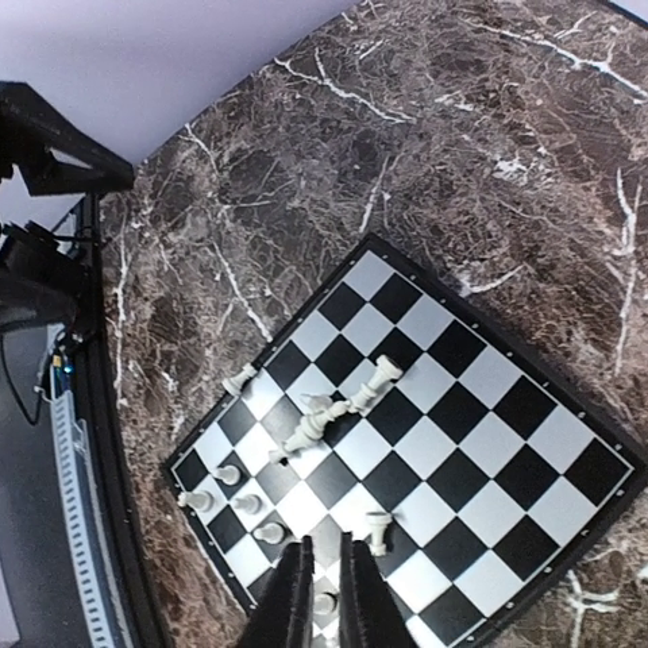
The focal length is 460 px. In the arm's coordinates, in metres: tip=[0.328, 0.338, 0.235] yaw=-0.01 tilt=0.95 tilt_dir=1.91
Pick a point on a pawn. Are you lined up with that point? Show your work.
Pawn: at (273, 532)
Spot straight below the gripper: (467, 529)
Error right in the picture ~ -0.139 m
Error up in the picture ~ 0.000 m
Picture right, in the arm's axes = (cos(yaw), sin(yaw)) = (cos(-0.01), sin(-0.01)) = (1.000, -0.010)
Picture up, in the arm's axes = (-sin(yaw), cos(yaw)) = (0.010, 1.000)
Move = error right * picture right + error up * picture up = -0.139 * (1.000, -0.010) + 0.000 * (0.010, 1.000) = (-0.139, 0.001) m
Goal = tip + move = (0.328, 0.338) + (-0.139, 0.001) = (0.189, 0.339) m
Length of the move = sqrt((-0.139)**2 + 0.001**2) = 0.139 m
Lined up (within 0.02 m)? 0.139 >= 0.02, so no
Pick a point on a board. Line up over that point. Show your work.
Board: at (501, 473)
Spot straight below the gripper: (467, 529)
Error right in the picture ~ 0.024 m
Error up in the picture ~ 0.034 m
Picture right, in the arm's axes = (cos(yaw), sin(yaw)) = (cos(-0.01), sin(-0.01)) = (1.000, -0.010)
Picture up, in the arm's axes = (-sin(yaw), cos(yaw)) = (0.010, 1.000)
Move = error right * picture right + error up * picture up = 0.024 * (1.000, -0.010) + 0.034 * (0.010, 1.000) = (0.024, 0.034) m
Goal = tip + move = (0.328, 0.338) + (0.024, 0.034) = (0.352, 0.372) m
Length of the move = sqrt(0.024**2 + 0.034**2) = 0.042 m
Lined up before the move (within 0.02 m)? 0.042 >= 0.02, so no
